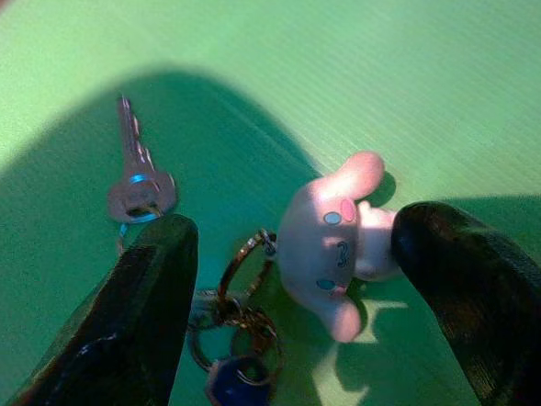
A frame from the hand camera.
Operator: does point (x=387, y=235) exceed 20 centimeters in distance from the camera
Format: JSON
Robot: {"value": false}
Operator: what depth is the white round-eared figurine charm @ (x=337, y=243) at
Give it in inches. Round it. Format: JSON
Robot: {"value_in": 4}
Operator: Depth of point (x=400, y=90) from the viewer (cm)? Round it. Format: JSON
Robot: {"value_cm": 13}
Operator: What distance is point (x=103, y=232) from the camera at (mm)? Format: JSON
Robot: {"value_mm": 139}
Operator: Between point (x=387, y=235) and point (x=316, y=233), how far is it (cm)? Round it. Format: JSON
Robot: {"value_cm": 2}
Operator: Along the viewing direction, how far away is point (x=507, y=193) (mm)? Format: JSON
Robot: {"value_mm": 114}
